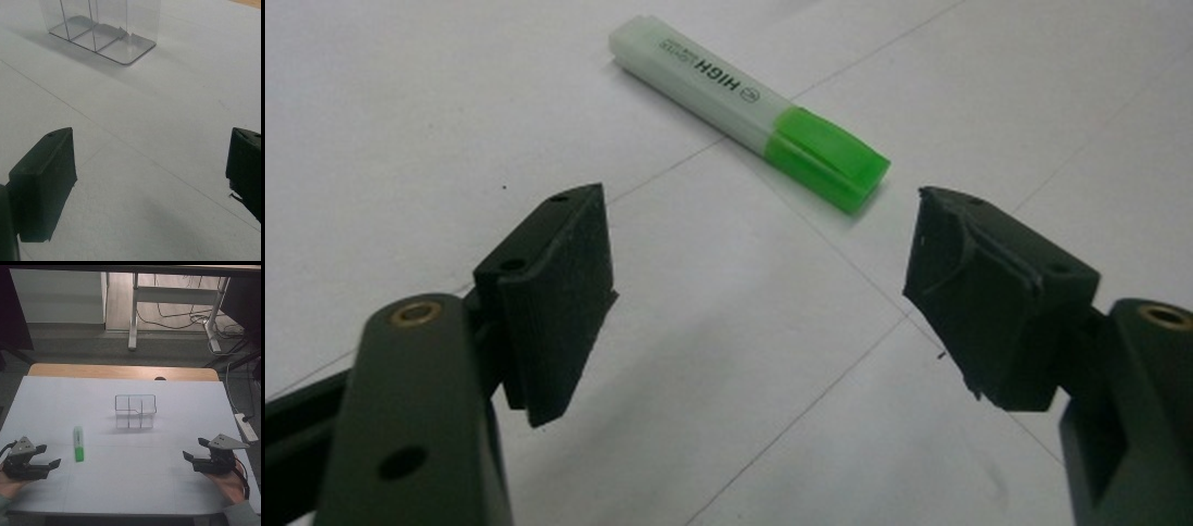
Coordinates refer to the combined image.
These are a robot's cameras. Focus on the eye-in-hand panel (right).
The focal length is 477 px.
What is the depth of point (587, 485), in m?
0.119
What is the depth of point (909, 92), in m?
0.204
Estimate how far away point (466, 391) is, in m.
0.059
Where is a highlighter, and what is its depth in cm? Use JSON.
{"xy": [747, 108], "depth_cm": 17.2}
